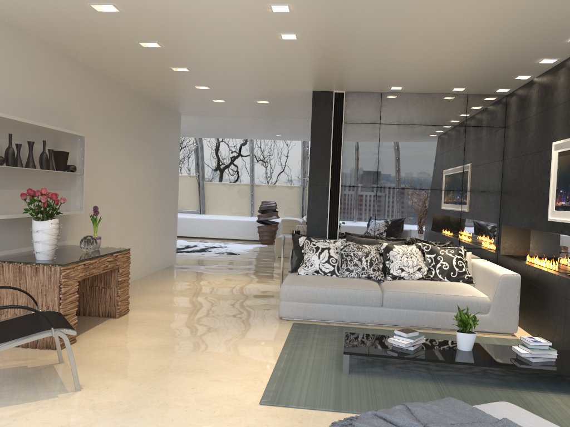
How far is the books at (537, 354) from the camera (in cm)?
401.6
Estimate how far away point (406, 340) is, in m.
4.131
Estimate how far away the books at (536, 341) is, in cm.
401.9
